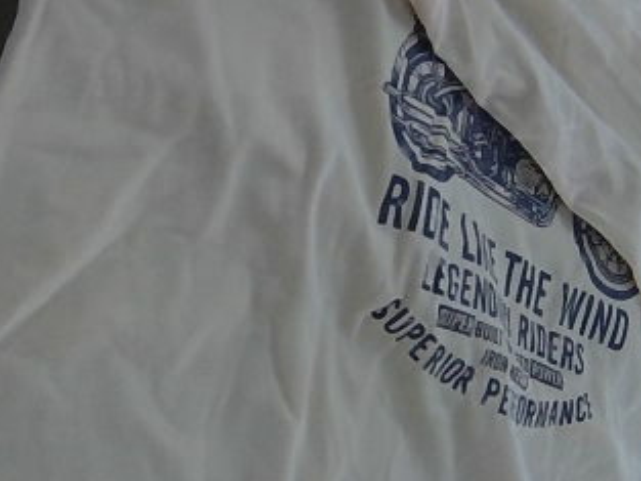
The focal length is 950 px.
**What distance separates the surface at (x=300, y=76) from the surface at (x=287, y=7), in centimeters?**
approximately 2.1 centimeters

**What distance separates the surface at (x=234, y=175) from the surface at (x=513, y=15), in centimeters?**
approximately 14.8 centimeters

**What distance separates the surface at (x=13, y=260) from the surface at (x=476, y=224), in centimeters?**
approximately 17.5 centimeters

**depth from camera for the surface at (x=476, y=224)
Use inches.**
approximately 13.6 inches

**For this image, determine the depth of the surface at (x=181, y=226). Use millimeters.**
approximately 261 millimeters

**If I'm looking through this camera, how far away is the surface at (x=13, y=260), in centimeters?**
approximately 22.9 centimeters

